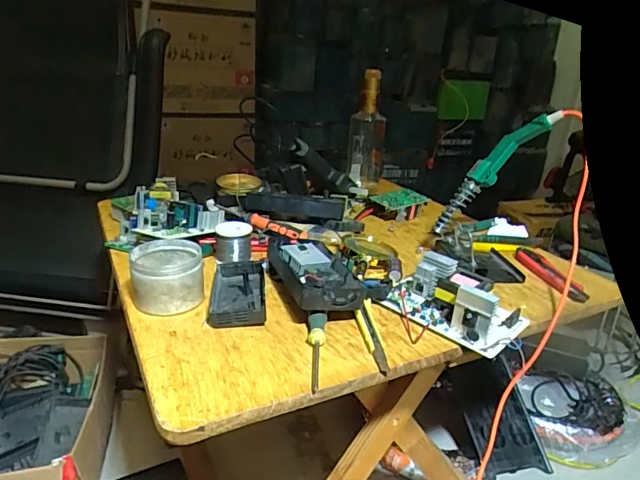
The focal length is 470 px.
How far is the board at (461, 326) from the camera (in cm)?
57.2
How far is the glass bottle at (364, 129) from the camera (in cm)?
94.3
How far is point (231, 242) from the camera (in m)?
0.653
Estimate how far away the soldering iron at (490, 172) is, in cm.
70.1
